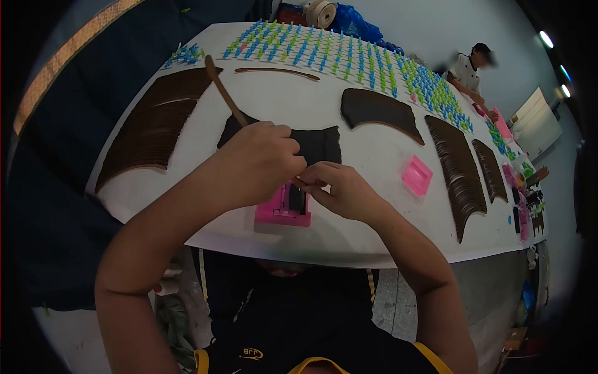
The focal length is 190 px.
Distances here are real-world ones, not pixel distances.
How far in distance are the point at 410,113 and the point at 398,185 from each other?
0.340 meters

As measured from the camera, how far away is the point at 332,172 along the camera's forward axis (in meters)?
0.287

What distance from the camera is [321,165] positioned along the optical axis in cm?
30.1

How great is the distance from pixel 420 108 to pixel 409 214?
49.4 cm

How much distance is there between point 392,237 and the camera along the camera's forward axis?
0.291 m

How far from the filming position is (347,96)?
56.9cm

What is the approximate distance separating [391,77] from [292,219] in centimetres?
77.5

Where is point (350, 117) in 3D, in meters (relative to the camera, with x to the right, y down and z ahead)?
(0.155, -0.211, 0.524)

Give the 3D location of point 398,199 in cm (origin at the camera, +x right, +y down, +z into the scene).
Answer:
(26.4, 2.8, 45.3)

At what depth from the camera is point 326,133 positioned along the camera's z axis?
49.5 centimetres

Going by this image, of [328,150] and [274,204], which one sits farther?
[328,150]

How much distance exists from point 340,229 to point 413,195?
0.246 meters

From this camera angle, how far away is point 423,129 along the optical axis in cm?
57.2

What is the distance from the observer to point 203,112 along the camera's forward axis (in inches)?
18.49

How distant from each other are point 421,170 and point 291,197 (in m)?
0.410

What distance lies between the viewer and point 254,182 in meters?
0.192

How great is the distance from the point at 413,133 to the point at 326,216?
0.439m

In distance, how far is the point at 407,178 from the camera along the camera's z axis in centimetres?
47.7

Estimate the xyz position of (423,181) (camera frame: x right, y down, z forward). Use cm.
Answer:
(37.2, -2.1, 48.1)
